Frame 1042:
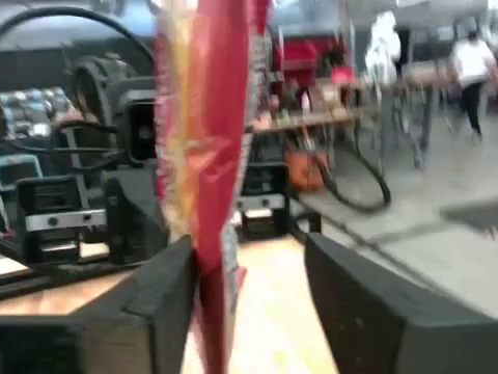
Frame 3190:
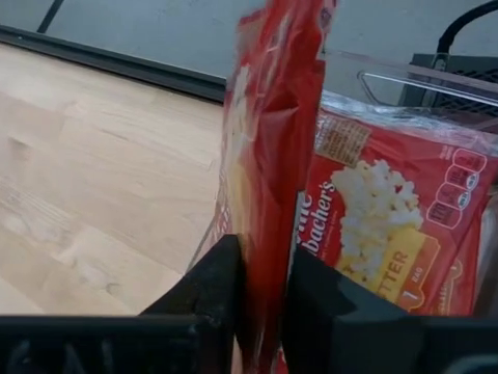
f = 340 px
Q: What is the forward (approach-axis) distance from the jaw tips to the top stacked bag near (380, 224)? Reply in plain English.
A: Still 0.035 meters.
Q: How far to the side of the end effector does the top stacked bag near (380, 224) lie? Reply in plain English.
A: 0.060 meters right, more or less.
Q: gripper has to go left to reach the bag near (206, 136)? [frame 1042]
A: yes
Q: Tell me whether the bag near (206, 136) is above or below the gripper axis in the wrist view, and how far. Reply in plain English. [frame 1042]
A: Nudge it 0.037 meters up.
